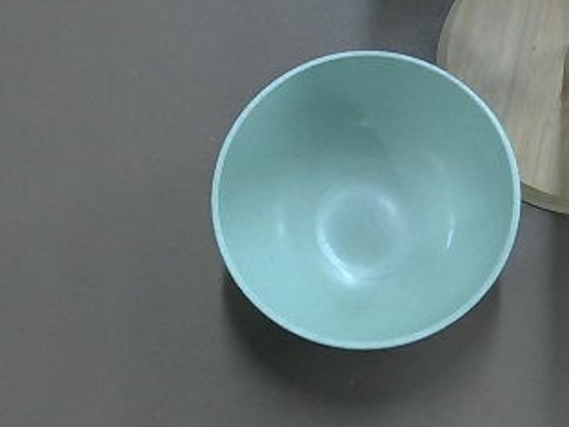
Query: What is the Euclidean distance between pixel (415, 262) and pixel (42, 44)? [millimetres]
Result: 233 millimetres
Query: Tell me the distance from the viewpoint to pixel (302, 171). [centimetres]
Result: 40.8 centimetres
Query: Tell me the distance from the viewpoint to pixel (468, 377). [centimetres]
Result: 39.3 centimetres
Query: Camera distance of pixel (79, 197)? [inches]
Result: 17.5 inches
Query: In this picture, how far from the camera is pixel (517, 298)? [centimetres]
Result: 39.9 centimetres
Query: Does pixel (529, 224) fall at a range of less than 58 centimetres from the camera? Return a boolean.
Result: True
